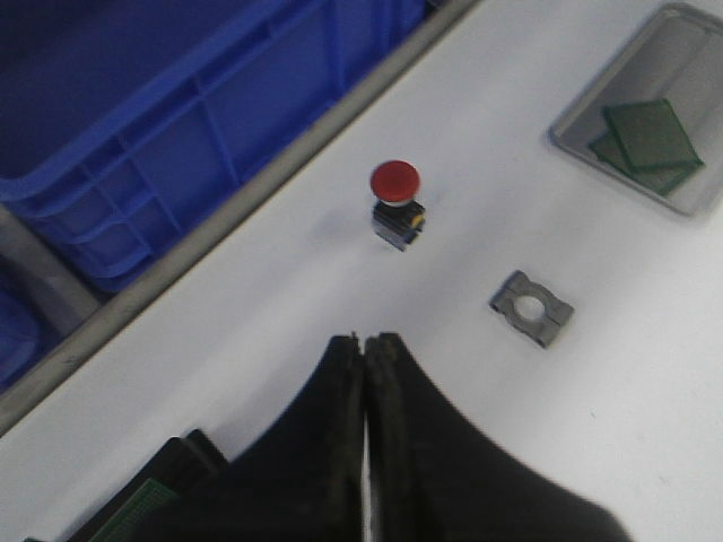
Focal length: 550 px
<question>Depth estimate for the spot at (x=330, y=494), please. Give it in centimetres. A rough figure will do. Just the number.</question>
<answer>6</answer>
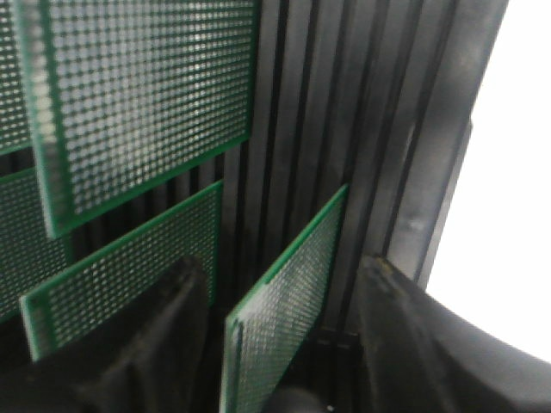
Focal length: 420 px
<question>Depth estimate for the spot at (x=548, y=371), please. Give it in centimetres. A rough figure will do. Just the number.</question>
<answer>6</answer>
